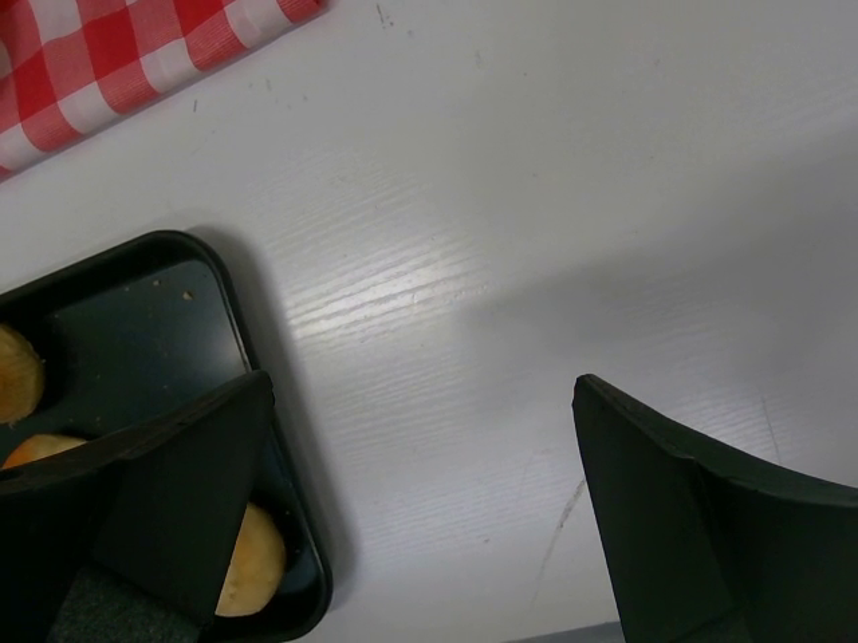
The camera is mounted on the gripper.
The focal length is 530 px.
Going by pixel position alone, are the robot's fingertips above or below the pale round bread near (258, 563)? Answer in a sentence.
The robot's fingertips appear above the pale round bread near (258, 563) in the 2D image.
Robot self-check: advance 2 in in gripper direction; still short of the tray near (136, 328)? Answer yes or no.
yes
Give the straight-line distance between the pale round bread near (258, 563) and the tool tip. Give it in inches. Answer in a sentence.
The gap between the jaw tips and the pale round bread near (258, 563) is about 8.0 in.
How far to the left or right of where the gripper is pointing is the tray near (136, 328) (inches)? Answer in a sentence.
The left/right displacement of the tray near (136, 328) relative to the tool tip is 7.0 in left.
